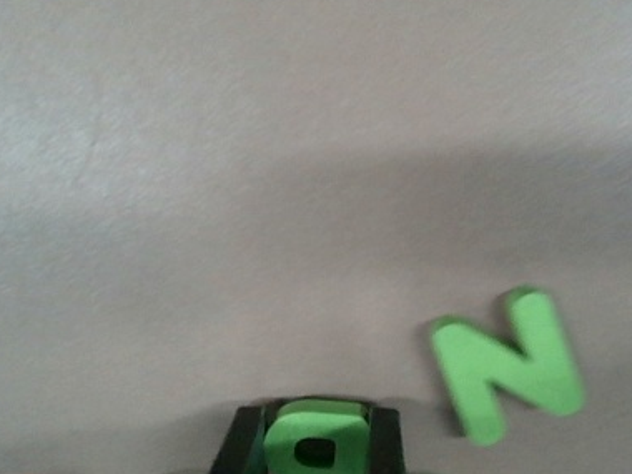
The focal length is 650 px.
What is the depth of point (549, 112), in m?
0.16
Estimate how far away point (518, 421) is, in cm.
16.4
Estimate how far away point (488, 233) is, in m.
0.16
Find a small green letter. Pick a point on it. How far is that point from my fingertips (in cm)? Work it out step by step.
Where the fingertips would meet: pixel (315, 465), depth ≈ 16.4 cm
Small green letter: pixel (541, 373), depth ≈ 15.5 cm
Ahead = object depth - fingertip depth = 15.5 - 16.4 = -0.9 cm
Right of the fingertips ≈ 5.5 cm
Down from the fingertips ≈ -2.6 cm
Total distance = √(ahead² + right² + down²) = √((-0.9)² + 5.5² + (-2.6)²) = 6.1 cm
